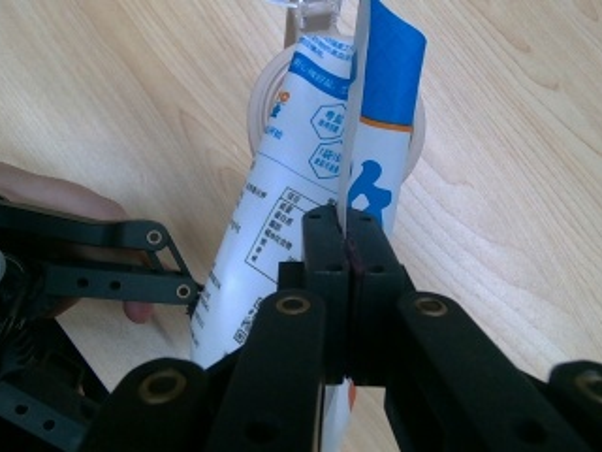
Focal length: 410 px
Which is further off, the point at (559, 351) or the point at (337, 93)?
the point at (559, 351)
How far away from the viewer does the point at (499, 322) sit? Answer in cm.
27.1 cm
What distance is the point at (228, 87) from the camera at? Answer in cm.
27.1 cm
